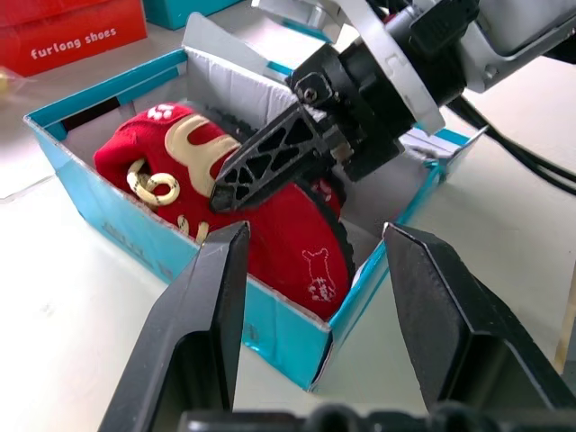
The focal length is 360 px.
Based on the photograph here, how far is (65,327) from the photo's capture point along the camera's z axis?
0.673ft

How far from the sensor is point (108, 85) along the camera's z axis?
0.741 ft

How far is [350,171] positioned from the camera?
18.0 centimetres

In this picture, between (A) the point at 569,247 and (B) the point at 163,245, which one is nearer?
(B) the point at 163,245

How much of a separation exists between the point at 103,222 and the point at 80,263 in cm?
3.5

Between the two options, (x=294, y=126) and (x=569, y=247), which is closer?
(x=294, y=126)

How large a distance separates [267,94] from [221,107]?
0.046 meters

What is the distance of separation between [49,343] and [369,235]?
0.209 m

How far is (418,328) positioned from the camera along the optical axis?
3.04 inches

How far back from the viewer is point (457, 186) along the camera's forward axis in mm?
290

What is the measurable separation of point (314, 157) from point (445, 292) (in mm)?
104

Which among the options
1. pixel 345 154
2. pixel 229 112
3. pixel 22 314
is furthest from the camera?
pixel 229 112

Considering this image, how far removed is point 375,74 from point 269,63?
0.699 ft

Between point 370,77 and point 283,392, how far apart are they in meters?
0.156

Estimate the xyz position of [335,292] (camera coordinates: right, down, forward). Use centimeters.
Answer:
(2.5, 3.8, 18.0)

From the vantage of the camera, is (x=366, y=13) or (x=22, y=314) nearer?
(x=366, y=13)

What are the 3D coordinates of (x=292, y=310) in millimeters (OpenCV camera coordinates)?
(2, 35, 133)

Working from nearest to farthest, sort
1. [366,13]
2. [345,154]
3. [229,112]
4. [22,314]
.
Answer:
[366,13], [345,154], [22,314], [229,112]

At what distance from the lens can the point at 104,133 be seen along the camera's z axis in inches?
9.30

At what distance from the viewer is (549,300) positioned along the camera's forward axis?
228 mm

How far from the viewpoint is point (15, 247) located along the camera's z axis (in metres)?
0.237

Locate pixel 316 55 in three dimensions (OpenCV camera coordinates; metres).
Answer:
(0.012, -0.069, 0.148)

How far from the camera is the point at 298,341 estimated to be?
0.485 feet
